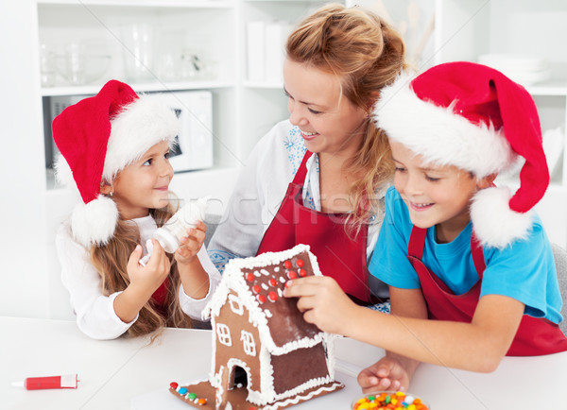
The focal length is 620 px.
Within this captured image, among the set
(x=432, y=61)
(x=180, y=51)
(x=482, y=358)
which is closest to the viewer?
(x=482, y=358)

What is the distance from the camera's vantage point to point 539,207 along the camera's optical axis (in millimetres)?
2223

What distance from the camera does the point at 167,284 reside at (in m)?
1.29

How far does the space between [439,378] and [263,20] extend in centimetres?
210

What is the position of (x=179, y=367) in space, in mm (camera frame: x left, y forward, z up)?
(161, 951, -250)

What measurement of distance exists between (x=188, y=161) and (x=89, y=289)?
58.2 inches

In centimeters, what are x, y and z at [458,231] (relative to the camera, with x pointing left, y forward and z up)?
(-30, 104, -5)

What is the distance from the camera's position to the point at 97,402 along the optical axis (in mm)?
841

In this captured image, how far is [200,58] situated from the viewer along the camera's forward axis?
263 centimetres

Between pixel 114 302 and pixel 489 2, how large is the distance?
192 cm

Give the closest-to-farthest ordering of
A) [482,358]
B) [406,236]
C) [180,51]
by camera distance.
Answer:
[482,358]
[406,236]
[180,51]

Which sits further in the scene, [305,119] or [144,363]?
[305,119]

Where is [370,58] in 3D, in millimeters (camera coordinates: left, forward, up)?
(-179, 1260, 300)

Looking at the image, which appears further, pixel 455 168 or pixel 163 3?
pixel 163 3

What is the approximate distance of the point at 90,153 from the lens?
1.15 meters

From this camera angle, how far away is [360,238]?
4.44 feet

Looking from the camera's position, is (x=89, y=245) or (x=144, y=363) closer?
(x=144, y=363)

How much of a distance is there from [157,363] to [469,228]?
0.55 m

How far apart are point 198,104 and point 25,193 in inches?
33.5

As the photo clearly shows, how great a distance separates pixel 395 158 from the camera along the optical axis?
97 centimetres

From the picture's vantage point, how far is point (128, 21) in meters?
2.66

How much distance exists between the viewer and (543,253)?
0.97 metres

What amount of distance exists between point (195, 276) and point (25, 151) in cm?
108
